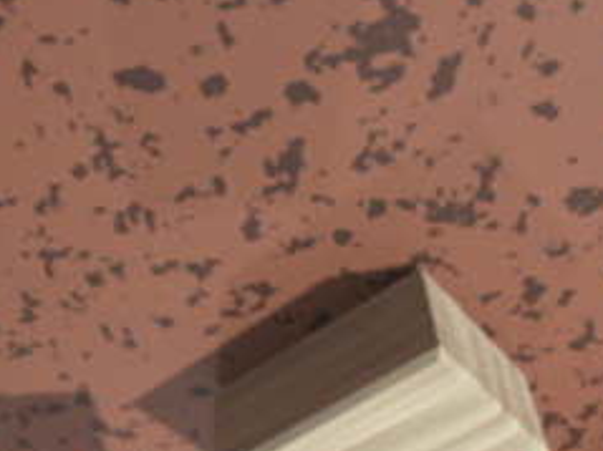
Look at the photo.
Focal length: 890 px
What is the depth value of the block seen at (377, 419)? 11.8 cm
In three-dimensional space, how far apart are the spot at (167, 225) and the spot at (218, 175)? 1.0 cm
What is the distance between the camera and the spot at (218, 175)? 11.4 cm
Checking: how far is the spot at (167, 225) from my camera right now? 11.8 cm
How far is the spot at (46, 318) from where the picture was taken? 12.7 cm
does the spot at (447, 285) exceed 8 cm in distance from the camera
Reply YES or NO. YES
